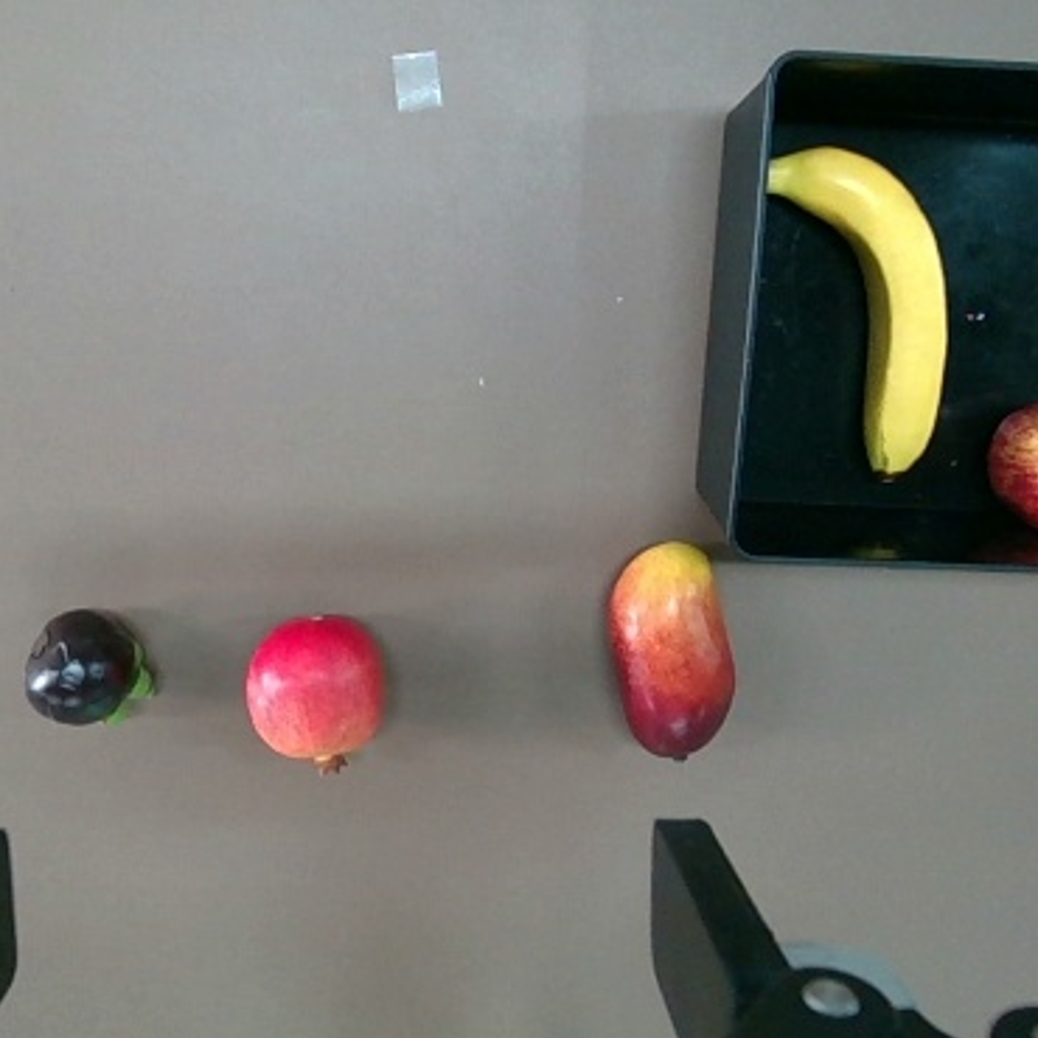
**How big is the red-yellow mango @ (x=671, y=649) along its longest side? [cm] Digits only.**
11.3

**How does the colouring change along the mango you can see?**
It blends from yellow at one end through orange to dark red at the other.

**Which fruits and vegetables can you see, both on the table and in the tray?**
Eggplant, pomegranate, mango, banana, and a partly visible red fruit

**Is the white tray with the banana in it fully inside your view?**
No, the tray is black rather than white, and it is cut off by the right edge of the view.

